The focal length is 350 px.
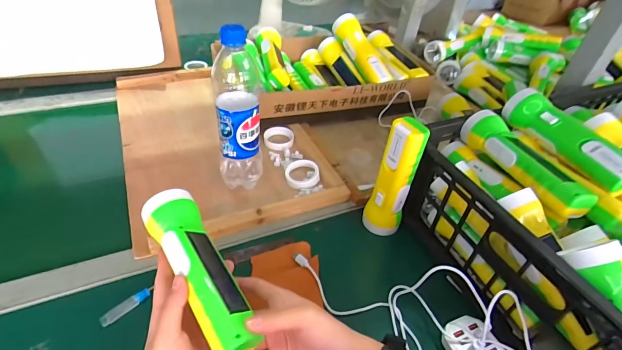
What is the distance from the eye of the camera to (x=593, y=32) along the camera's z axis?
1.936 feet

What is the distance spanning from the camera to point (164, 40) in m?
0.72

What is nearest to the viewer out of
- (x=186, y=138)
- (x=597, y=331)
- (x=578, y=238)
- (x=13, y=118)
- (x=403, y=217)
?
(x=597, y=331)

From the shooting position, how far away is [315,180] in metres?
0.55

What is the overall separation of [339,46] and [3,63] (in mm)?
640

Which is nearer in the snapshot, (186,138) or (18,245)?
(186,138)

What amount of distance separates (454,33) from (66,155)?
3.439 ft

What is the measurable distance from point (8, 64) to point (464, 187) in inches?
32.01

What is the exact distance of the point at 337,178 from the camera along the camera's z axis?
555mm

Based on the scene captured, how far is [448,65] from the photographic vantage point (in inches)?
34.01

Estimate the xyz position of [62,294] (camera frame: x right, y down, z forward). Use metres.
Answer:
(-0.281, 0.135, 0.394)

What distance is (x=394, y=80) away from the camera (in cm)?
67.8

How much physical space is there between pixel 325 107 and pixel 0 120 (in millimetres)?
667

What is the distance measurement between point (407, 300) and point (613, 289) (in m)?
0.19

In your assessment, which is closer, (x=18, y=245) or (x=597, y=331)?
(x=597, y=331)

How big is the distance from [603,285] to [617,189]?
136 mm

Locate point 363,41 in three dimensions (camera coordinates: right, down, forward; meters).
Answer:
(0.101, -0.259, 0.690)

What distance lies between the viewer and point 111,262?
43.1cm

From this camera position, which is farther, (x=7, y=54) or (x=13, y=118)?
(x=13, y=118)

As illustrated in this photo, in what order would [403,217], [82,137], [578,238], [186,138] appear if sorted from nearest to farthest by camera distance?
[578,238] → [403,217] → [186,138] → [82,137]

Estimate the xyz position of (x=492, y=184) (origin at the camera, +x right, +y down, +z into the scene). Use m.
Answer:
(0.229, 0.012, 0.453)

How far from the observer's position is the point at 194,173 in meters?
0.56

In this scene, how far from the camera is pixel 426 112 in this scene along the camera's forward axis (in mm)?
778
